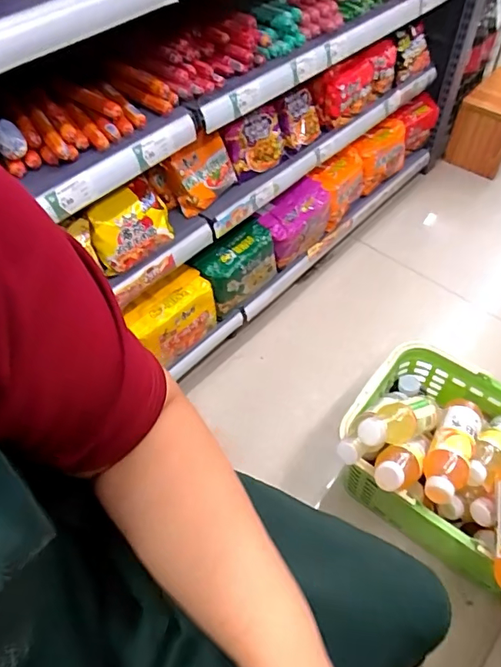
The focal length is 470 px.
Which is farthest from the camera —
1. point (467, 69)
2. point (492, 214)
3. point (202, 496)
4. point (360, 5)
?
point (492, 214)

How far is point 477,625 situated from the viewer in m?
0.834

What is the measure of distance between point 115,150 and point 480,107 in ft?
3.994

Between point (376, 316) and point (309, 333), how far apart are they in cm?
20.3

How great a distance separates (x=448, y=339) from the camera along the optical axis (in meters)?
1.247

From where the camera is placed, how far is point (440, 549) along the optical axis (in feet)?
2.750

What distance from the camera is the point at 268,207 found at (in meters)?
1.095

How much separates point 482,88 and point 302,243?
2.980 feet

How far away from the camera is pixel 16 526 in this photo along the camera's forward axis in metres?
0.181

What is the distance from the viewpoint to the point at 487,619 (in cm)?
84.3

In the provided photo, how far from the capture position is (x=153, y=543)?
304mm

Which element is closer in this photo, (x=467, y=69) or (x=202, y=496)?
(x=202, y=496)

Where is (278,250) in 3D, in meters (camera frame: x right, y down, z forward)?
(0.066, -0.197, 1.099)

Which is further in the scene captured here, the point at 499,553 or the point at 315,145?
the point at 315,145

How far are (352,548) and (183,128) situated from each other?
2.133ft

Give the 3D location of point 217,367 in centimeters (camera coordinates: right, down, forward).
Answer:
(-8.0, 8.4, 116.6)

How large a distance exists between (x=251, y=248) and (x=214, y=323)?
7.33 inches

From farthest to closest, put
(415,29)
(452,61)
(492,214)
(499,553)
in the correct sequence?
(492,214) > (452,61) > (415,29) > (499,553)

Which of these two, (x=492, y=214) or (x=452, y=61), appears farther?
(x=492, y=214)

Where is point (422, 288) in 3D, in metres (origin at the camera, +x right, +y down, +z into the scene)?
(0.498, -0.130, 1.329)

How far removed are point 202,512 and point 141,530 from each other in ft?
0.147

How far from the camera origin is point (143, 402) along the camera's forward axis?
0.302 m

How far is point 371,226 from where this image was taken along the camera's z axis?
1.400 metres
